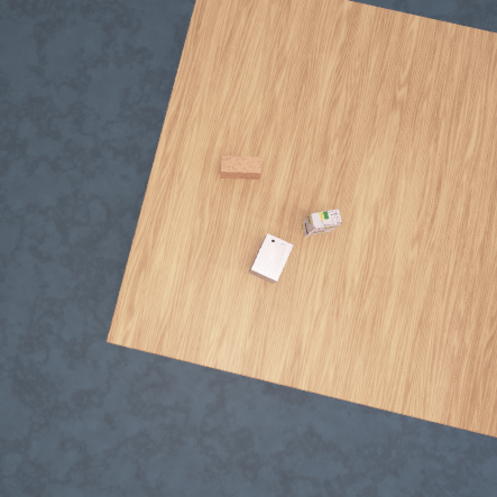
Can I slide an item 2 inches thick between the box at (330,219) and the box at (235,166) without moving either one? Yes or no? Yes.
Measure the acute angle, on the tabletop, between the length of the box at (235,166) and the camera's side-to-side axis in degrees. 1
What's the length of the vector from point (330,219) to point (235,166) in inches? 8
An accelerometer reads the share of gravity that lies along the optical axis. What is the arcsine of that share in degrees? 80
